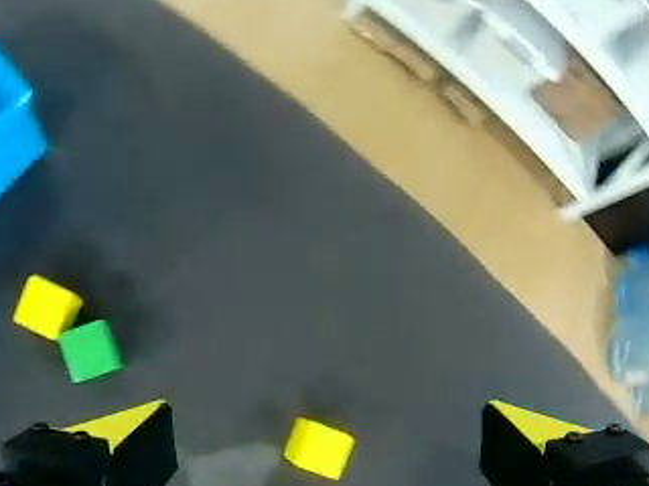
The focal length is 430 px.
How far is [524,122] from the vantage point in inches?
50.66

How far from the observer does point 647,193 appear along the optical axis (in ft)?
4.029

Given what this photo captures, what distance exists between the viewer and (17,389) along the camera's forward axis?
0.212 m

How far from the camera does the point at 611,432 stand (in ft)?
0.238

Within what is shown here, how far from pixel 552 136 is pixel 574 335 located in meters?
0.718

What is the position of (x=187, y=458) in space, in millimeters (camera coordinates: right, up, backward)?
(-88, -135, -236)

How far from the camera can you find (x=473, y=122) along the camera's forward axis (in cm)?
138.7

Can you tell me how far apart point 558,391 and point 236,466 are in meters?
0.294

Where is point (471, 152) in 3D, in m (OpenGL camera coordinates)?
(0.498, 0.312, -1.384)

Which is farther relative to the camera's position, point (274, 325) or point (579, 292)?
point (579, 292)

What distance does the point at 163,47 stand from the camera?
1.028 ft

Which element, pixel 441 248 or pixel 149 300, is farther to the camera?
pixel 441 248

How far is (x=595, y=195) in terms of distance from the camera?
1.305 meters

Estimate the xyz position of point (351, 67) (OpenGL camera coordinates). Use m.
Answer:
(0.085, 0.575, -1.322)

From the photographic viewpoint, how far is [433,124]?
4.469ft

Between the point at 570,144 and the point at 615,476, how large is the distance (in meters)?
1.577

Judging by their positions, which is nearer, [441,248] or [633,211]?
[441,248]

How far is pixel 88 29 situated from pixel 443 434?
44.5cm

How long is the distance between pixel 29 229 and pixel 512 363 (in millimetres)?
390

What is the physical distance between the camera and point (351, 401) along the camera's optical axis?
281 millimetres

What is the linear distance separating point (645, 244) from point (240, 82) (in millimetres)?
1724

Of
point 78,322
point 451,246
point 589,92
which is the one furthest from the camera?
point 589,92

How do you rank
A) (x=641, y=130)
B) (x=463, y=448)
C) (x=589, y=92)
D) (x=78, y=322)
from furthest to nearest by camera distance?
(x=641, y=130)
(x=589, y=92)
(x=463, y=448)
(x=78, y=322)
